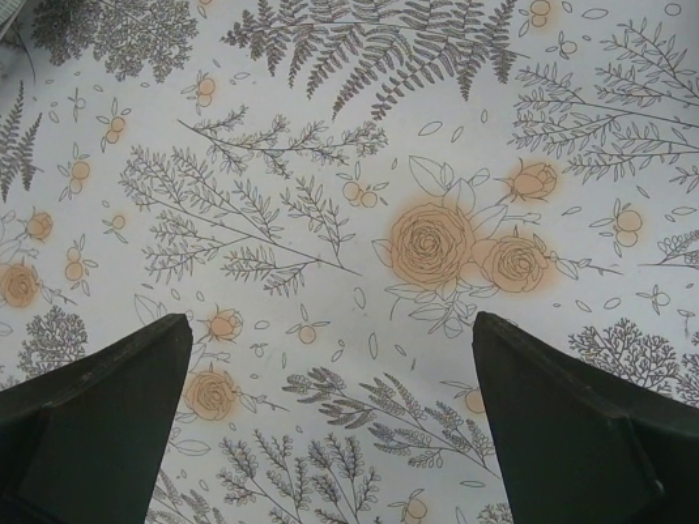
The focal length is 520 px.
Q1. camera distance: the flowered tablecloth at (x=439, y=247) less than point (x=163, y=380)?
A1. No

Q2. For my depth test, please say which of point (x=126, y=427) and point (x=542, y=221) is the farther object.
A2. point (x=542, y=221)

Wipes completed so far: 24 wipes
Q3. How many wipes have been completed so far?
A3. 24 wipes

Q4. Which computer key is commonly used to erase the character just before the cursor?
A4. Backspace

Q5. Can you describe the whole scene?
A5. The camera looks down on a light covering decorated with fine dark drawings of leaves and ferns, along with soft orange roses and berries. Two dark gripper fingers reach in from the lower left and lower right. The space between them is empty apart from the printed pattern, and a small part of something pale shows at the top left corner.

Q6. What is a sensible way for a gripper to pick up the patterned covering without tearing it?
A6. Pinch a fold gently and lift slowly.

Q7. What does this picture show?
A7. A pale surface printed with orange roses, ferns and leafy sprigs, seen from above with two dark gripper fingers at the lower edge.

